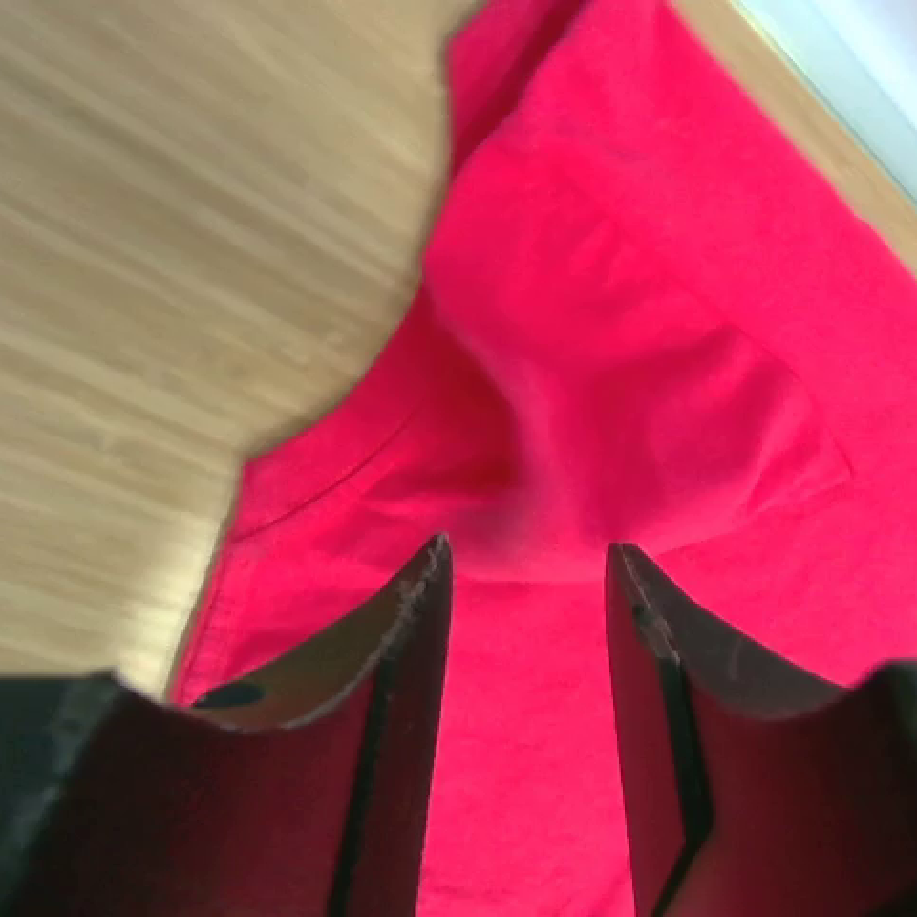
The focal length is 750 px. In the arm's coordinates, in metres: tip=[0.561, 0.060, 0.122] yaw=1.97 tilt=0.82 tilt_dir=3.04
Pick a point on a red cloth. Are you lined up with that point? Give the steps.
Red cloth: pixel (656, 348)
Spot straight below the gripper: (391, 470)
Error right in the picture ≈ 0.097 m
Error up in the picture ≈ 0.037 m
Picture right, in the arm's axes = (cos(yaw), sin(yaw)) = (cos(1.97), sin(1.97)) = (-0.389, 0.921)
Picture up, in the arm's axes = (-sin(yaw), cos(yaw)) = (-0.921, -0.389)
Move = error right * picture right + error up * picture up = 0.097 * (-0.389, 0.921) + 0.037 * (-0.921, -0.389) = (-0.072, 0.075) m
New position = tip + move = (0.561, 0.060) + (-0.072, 0.075) = (0.489, 0.135) m
Length of the move = sqrt((-0.072)^2 + 0.075^2) = 0.104 m
Lined up (within 0.02 m)? 0.104 >= 0.02, so no
